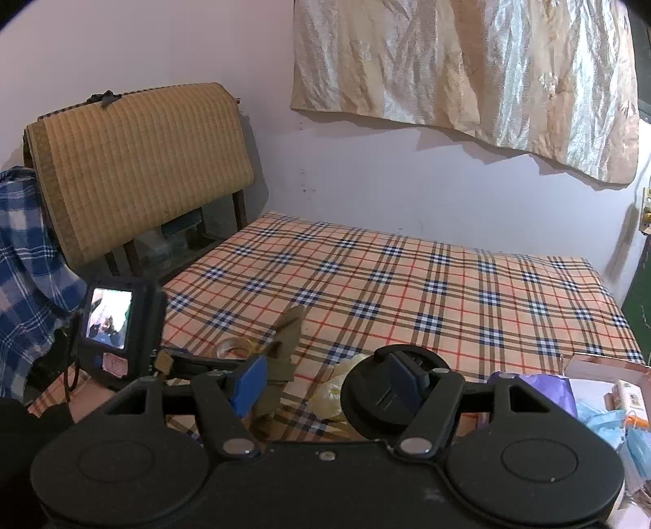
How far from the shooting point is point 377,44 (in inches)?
30.16

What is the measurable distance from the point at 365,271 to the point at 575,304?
1.365 ft

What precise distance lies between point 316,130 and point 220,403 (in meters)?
1.156

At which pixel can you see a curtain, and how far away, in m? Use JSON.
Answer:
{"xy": [468, 73], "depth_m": 0.711}

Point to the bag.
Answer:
(334, 391)

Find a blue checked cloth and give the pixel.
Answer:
(25,261)

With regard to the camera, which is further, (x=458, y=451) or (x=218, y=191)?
(x=218, y=191)

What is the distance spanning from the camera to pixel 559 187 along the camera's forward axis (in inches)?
30.37

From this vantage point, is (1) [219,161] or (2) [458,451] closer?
(2) [458,451]

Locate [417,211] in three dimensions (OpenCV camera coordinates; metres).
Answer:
(0.328, -0.270, 1.055)

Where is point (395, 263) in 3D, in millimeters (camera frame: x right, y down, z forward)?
(127, -43, 564)

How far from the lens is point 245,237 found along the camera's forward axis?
67.9 centimetres

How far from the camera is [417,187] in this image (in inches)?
39.79

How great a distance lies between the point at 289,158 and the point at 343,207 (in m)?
0.303

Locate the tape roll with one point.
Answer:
(236, 348)

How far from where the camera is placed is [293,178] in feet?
3.925

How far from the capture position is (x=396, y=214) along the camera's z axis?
3.602 ft

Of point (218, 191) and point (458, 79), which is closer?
point (458, 79)

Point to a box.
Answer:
[603,397]

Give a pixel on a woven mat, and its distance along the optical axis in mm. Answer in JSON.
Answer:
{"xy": [138, 163], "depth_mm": 710}

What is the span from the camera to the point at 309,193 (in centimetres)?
120.2

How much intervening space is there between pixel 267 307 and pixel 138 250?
49.54 inches

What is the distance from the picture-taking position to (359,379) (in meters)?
0.208
